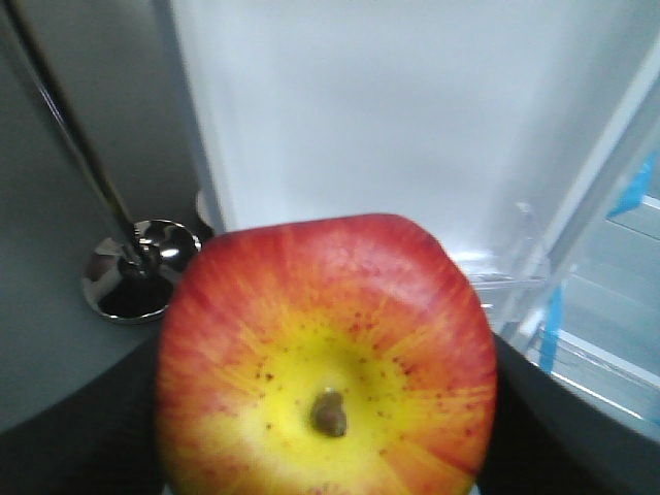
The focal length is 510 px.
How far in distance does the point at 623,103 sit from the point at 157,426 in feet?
1.28

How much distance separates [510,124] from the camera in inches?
16.58

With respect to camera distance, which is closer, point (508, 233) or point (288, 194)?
point (288, 194)

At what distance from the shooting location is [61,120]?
935 millimetres

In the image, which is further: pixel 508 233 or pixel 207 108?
pixel 508 233

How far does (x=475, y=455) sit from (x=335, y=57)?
0.33 metres

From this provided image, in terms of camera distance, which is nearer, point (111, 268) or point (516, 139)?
point (516, 139)

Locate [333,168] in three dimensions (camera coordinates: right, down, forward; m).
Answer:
(0.004, -0.053, 0.446)

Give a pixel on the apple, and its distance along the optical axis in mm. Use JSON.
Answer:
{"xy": [328, 361], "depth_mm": 88}

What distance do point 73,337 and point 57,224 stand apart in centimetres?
41.2

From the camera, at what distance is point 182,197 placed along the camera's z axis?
1.57 meters

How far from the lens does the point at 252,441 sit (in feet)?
0.28

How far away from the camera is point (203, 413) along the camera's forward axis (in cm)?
8.2

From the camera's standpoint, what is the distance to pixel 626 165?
454mm

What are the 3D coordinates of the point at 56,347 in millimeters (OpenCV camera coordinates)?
(-675, 293, 1271)

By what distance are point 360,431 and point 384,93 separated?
0.34m

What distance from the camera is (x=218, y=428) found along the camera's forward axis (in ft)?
0.24

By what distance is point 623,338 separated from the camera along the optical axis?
1.00 metres
